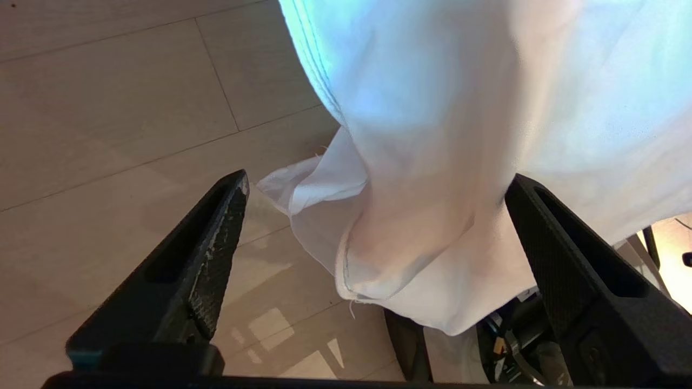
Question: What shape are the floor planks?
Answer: Long rectangles

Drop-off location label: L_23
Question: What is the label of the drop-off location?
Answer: The drop-off location is labelled L_23.

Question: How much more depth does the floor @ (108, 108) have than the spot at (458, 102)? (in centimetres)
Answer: 47.2 cm

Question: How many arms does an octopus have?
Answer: An octopus has eight arms.

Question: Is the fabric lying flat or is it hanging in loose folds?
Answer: Hanging in loose folds

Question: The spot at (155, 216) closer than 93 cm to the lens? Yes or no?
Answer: Yes

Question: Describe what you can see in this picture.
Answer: A piece of white cloth with a frayed edge hangs between two black gripper fingers above a light plank floor, with some dark equipment at the lower right.

